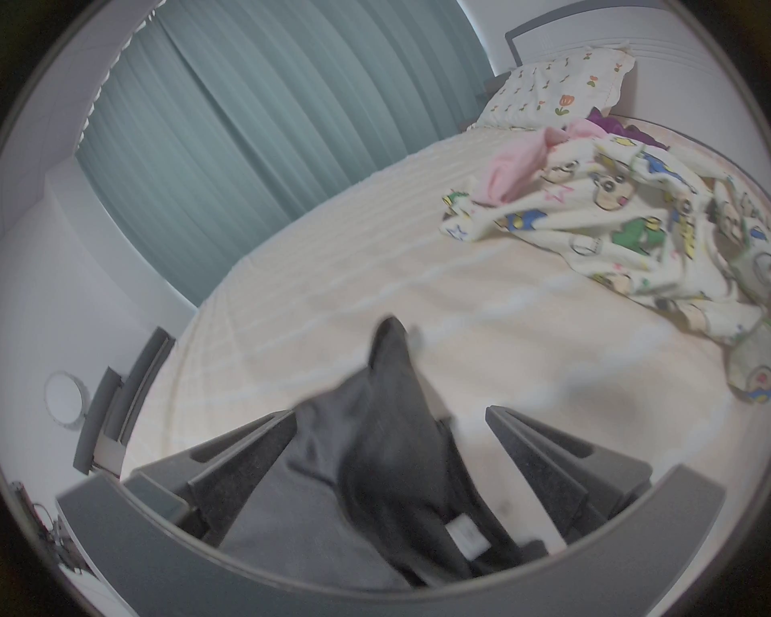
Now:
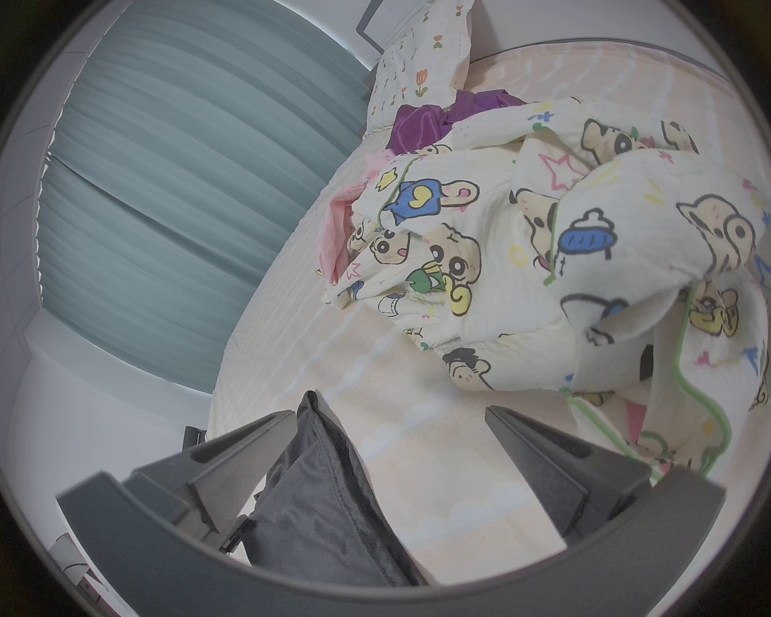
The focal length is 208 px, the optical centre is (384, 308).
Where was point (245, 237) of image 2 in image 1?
[305, 168]
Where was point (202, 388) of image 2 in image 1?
[189, 296]
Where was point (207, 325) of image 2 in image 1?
[225, 237]
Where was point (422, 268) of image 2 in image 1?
[645, 219]
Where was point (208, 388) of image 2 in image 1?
[196, 298]
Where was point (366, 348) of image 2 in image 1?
[532, 281]
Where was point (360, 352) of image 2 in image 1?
[519, 283]
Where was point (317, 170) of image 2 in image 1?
[406, 140]
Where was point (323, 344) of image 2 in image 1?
[438, 267]
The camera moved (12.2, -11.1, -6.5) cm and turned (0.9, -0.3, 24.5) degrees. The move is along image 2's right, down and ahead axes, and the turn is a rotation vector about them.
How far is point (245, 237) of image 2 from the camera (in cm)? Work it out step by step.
In image 1: (305, 168)
Lens distortion: too large to triangulate
Depth ≈ 121.1 cm
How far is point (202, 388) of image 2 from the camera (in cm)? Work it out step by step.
In image 1: (189, 296)
Lens distortion: too large to triangulate
Depth ≈ 180.5 cm
